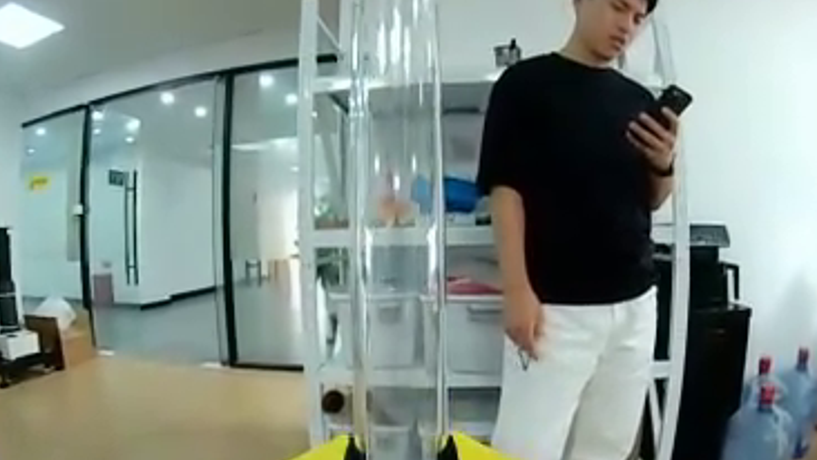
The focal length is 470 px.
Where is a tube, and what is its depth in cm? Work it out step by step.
Location: (396, 150)
Edges: (356, 356), (443, 354)
Apparent size = √((443 − 356)² + (356 − 354)²) = 87 px
True size ≈ 1.9 cm
Depth = focal length × true size ÷ apparent size = 470 × 1.9 ÷ 87 = 10.3 cm
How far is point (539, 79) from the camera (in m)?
0.966
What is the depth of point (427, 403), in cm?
9.8
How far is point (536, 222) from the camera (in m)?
0.982
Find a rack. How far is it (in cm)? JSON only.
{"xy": [322, 88], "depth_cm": 133.1}
